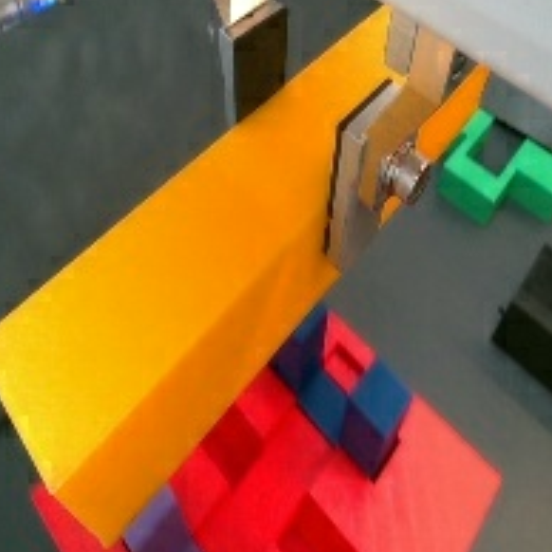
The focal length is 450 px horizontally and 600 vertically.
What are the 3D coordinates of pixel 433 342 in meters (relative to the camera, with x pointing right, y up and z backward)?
(0.149, -0.047, -0.421)

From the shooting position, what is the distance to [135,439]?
0.113 m

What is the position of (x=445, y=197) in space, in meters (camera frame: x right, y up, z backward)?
(0.193, 0.067, -0.510)

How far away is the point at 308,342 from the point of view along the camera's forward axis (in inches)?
11.93

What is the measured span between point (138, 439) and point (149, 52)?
1.283ft

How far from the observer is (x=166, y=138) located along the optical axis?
1.481 feet

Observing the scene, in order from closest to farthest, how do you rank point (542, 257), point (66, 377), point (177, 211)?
point (66, 377) < point (177, 211) < point (542, 257)

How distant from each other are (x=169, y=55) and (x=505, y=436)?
1.357 feet

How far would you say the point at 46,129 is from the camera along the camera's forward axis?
389 mm

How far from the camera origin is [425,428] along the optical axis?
0.325 metres

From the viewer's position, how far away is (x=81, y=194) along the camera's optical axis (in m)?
0.407

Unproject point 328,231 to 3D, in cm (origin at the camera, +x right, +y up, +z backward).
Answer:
(1.7, 1.1, -14.8)

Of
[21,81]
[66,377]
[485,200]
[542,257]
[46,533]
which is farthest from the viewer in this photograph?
[485,200]

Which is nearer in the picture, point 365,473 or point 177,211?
point 177,211

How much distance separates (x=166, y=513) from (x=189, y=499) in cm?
5.7

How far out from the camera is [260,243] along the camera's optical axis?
134mm

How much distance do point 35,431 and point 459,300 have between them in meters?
0.417

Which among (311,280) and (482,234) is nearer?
(311,280)

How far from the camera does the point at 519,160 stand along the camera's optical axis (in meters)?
0.498

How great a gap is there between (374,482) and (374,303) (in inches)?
6.41

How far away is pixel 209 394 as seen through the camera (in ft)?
0.437

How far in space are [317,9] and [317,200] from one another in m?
0.473

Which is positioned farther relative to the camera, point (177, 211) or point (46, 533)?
point (46, 533)
